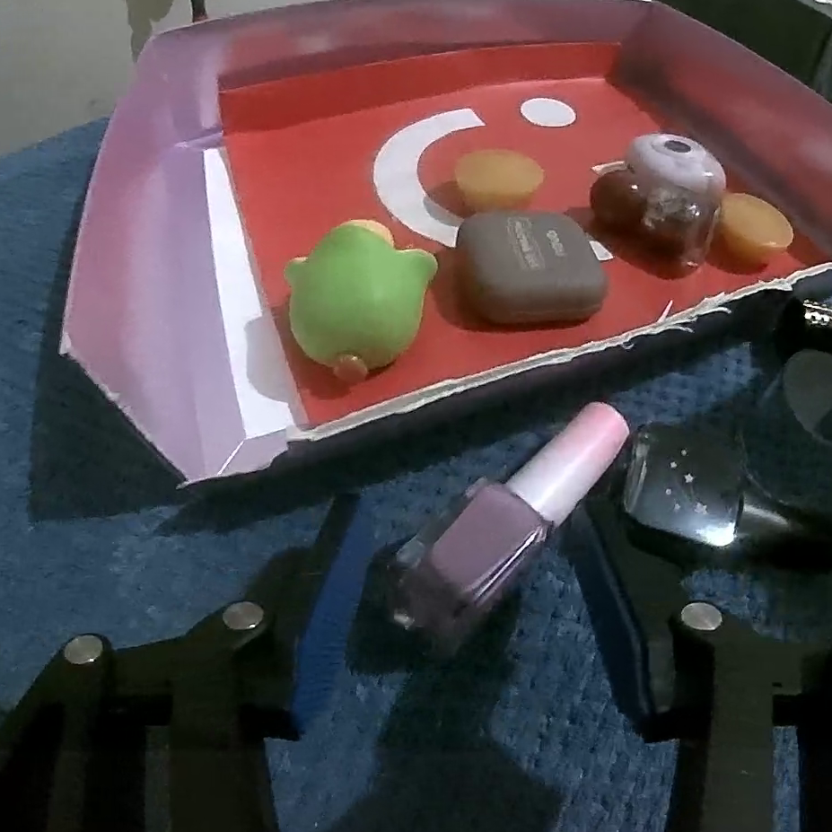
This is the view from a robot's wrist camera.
In terms of distance from the viewer, the blue cloth at <520, 818> is, compared with the green toy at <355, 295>, closer.
Horizontal move in the image needed to bring the blue cloth at <520, 818> to the green toy: left.
The position of the nail polish bottle at <460, 566>, relative to the blue cloth at <520, 818> in the camera's left/right, up/down and forward/back directions, is 14 millimetres left, 65 millimetres up and 10 millimetres forward.
